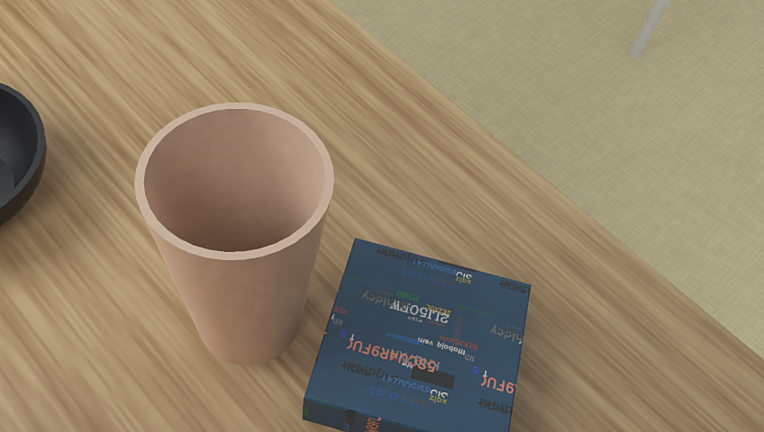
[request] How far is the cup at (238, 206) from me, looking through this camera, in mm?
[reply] The camera is 312 mm from the cup at (238, 206).
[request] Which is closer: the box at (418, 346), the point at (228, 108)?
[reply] The point at (228, 108) is closer to the camera.
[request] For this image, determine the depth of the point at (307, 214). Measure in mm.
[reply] It's about 292 mm away.
